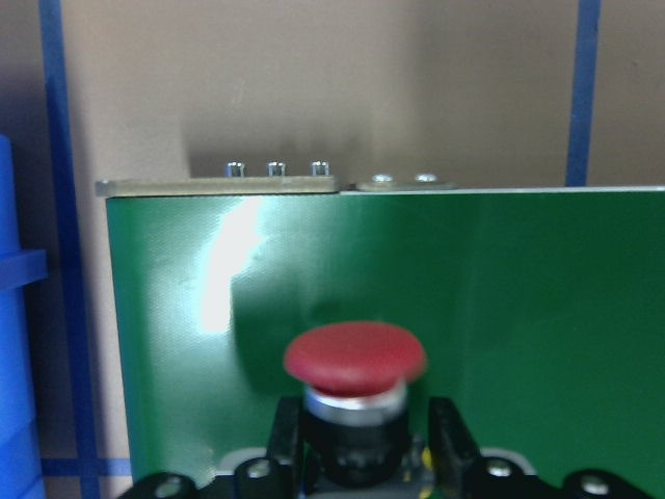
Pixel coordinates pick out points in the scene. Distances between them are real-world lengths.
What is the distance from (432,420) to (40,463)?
8.34 inches

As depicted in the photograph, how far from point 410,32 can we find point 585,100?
8.6cm

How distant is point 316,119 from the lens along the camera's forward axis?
22.2 cm

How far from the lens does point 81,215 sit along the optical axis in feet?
0.749

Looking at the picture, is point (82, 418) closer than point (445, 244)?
No

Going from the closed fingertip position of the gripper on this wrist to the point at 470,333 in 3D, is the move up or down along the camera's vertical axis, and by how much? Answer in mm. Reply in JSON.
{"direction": "up", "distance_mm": 29}

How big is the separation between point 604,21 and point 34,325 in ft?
0.997

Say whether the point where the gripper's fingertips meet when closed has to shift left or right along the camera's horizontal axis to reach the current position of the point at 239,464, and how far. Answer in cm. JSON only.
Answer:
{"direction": "left", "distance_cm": 3.5}

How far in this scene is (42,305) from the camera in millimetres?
235

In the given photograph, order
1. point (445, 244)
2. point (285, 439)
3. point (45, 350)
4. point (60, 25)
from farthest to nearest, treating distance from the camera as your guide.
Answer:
point (45, 350) → point (60, 25) → point (445, 244) → point (285, 439)

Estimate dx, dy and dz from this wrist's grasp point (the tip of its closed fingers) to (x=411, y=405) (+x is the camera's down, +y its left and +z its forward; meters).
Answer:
(-0.003, -0.015, 0.011)

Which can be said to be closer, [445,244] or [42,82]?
[445,244]

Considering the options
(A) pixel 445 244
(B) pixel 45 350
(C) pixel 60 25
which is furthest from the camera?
(B) pixel 45 350

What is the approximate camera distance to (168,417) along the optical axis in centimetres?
17.0

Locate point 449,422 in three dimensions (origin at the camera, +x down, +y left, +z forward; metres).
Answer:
(0.049, -0.033, 0.138)

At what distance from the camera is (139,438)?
0.564 ft

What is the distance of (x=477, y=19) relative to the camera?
0.215 meters

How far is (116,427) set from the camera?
9.66 inches

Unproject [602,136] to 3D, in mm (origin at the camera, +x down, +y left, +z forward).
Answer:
(-53, -124, 224)

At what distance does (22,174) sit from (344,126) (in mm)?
152

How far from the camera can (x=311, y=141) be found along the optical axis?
0.733 ft

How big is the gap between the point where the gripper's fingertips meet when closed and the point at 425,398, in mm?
23

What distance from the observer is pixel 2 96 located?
0.219 meters

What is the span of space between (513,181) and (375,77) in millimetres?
81

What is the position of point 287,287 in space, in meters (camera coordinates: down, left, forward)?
(0.012, 0.016, 0.163)

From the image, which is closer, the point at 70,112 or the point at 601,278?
the point at 601,278

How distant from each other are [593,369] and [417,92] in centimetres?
13.6
